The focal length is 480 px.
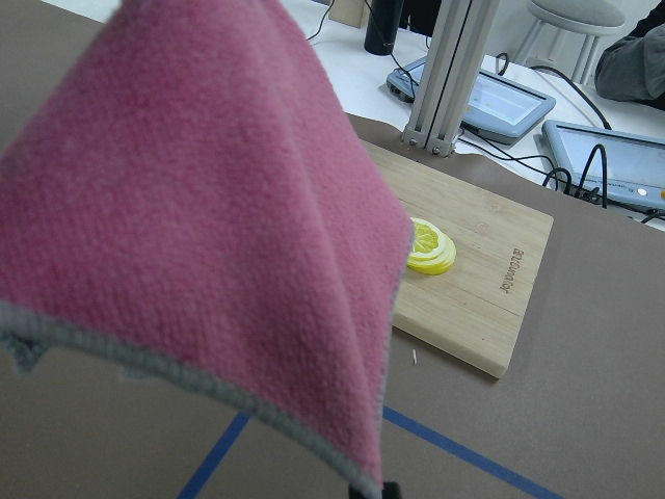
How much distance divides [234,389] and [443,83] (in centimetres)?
54.9

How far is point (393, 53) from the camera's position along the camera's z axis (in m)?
1.152

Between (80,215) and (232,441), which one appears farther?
(232,441)

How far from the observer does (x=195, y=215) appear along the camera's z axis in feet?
0.360

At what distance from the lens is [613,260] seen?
53.7cm

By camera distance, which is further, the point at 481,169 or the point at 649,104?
the point at 649,104

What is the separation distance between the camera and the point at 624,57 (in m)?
1.047

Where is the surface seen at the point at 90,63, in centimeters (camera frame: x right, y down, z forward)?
(-5.5, -4.2, 10.9)

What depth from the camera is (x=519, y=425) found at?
0.377 meters

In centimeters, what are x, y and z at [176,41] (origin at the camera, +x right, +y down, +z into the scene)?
(-3.7, -4.8, 11.1)

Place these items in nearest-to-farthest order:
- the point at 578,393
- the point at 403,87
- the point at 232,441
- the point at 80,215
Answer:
the point at 80,215
the point at 232,441
the point at 578,393
the point at 403,87

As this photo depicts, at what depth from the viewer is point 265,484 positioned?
1.055ft

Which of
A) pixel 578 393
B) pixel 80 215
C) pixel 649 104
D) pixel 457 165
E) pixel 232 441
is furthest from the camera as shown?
pixel 649 104

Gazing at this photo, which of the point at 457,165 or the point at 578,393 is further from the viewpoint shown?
the point at 457,165

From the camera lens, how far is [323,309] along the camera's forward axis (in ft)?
0.381

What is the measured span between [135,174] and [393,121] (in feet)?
2.797

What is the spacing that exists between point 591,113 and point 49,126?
1.141 m

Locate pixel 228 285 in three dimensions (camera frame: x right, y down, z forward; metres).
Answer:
(-0.024, 0.009, 0.111)

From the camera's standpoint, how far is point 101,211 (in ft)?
0.333

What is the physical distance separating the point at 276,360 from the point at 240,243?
2.9cm

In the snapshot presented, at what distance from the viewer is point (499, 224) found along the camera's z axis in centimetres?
53.1

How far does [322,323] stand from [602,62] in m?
1.254

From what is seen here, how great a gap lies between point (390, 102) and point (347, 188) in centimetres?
87.2
